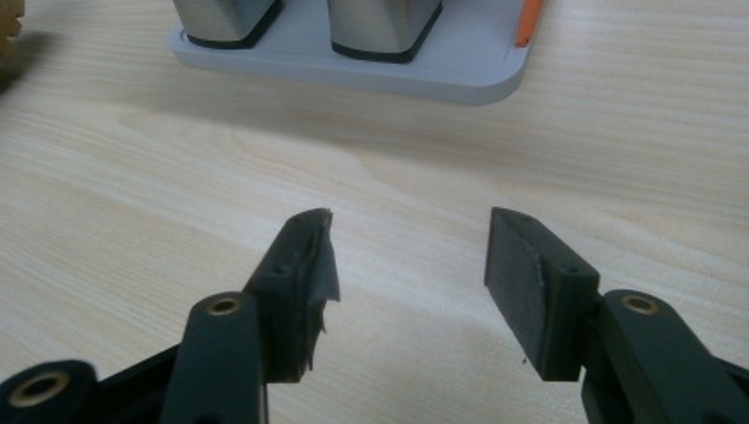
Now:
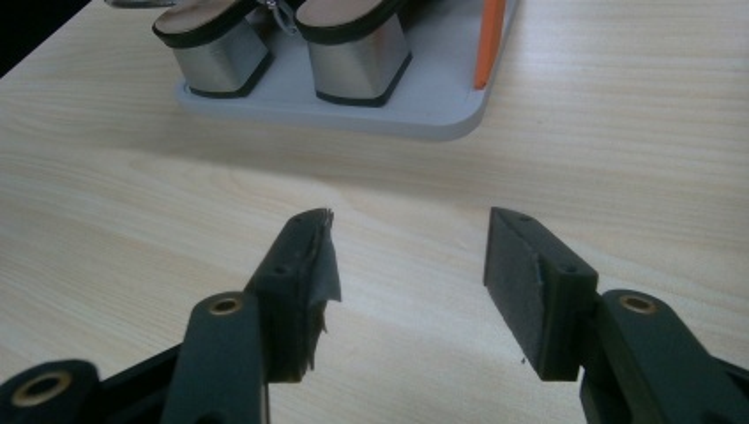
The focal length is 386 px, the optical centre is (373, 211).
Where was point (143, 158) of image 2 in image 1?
[135, 113]
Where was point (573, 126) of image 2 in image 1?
[628, 93]
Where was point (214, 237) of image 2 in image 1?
[214, 204]
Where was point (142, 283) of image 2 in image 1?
[132, 252]
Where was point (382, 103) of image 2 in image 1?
[409, 59]
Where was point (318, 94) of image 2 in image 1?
[335, 47]
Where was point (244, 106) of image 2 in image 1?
[249, 59]
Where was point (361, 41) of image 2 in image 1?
out of view
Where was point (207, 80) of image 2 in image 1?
[207, 26]
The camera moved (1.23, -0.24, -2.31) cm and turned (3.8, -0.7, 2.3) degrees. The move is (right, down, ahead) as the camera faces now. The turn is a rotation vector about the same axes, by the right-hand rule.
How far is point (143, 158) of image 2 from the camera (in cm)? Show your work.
In image 1: (135, 113)
Lens distortion: small
Corrected for the turn = (135, 113) rotated by (-3.8, 0.7, -2.3) degrees = (141, 150)
Shift in y = 150 - 158 = -8 px, too small to triangulate
Depth ≈ 27.9 cm
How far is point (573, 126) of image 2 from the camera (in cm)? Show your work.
In image 1: (628, 93)
Lens distortion: small
Corrected for the turn = (628, 93) rotated by (-3.8, 0.7, -2.3) degrees = (626, 110)
Shift in x = 626 - 573 = 53 px
Pixels from centre = 626 - 373 = 253 px
Depth = (focal length · move right - pixels from centre · move ahead) / shift = (386 · 1.23 - 253 · (-2.31)) / 53 = (474.78 - (-584.43)) / 53 = 1059.21 / 53 = 20.0 cm
